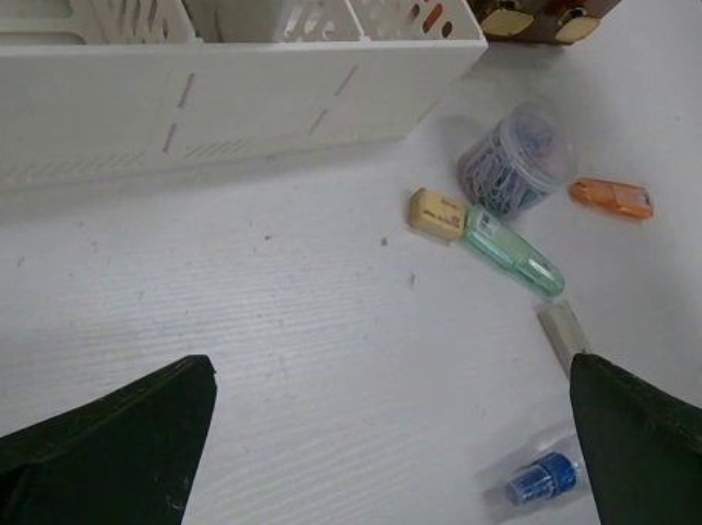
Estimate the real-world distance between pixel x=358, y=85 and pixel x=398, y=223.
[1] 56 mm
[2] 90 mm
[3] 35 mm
2
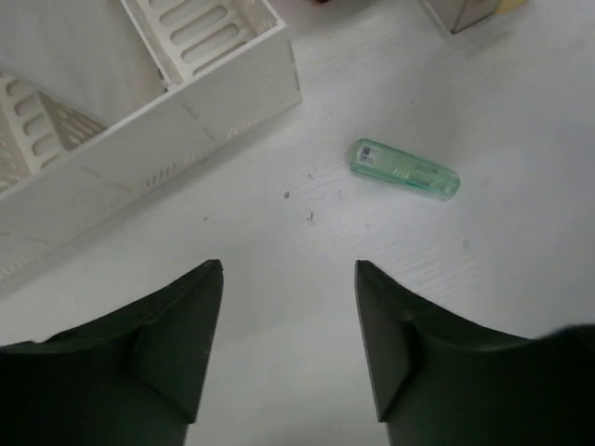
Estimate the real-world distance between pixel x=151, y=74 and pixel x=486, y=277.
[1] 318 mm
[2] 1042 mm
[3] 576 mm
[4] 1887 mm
1
